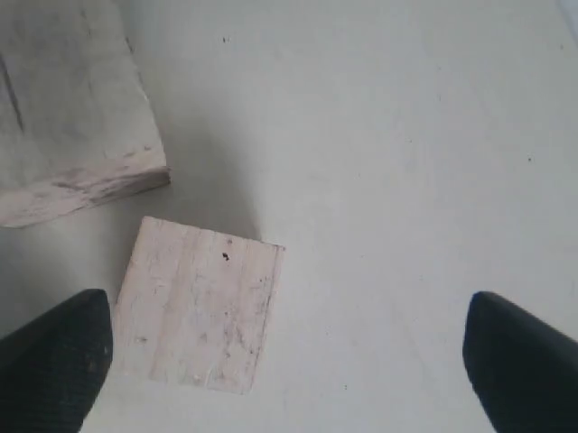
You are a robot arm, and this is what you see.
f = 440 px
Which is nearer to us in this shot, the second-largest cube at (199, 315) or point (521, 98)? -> second-largest cube at (199, 315)
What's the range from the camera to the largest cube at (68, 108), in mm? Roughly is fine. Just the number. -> 160
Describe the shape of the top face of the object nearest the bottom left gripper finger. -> Its top face is roughly square.
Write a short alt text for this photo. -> Two pale wooden blocks sit on a white surface between the dark tips of a gripper.
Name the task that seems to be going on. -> Picking up or stacking blocks
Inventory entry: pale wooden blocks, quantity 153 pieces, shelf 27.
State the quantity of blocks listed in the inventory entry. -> 153 pieces
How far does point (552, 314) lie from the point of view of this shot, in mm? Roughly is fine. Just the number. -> 274
